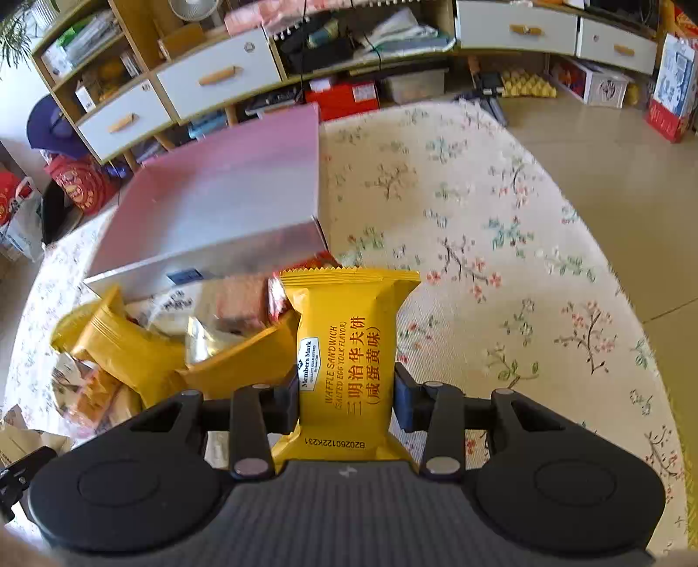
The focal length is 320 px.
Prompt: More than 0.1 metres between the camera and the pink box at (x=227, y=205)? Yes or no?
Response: Yes

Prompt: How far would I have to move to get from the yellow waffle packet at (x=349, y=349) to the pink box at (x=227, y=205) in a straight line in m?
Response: 0.269 metres

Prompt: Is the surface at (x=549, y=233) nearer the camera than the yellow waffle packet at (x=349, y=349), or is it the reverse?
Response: The yellow waffle packet at (x=349, y=349)

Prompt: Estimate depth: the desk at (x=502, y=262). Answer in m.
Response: 0.220 metres

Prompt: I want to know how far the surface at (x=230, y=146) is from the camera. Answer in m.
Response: 0.350 metres

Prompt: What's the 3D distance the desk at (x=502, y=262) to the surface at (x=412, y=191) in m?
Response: 0.105 metres

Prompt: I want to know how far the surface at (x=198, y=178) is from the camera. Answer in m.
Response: 0.365 metres

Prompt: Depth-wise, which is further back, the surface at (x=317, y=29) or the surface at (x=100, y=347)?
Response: The surface at (x=317, y=29)

